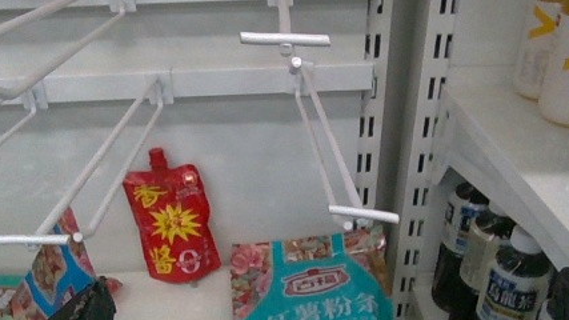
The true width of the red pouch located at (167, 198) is 9.0 cm.
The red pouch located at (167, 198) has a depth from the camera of 64.7 cm.
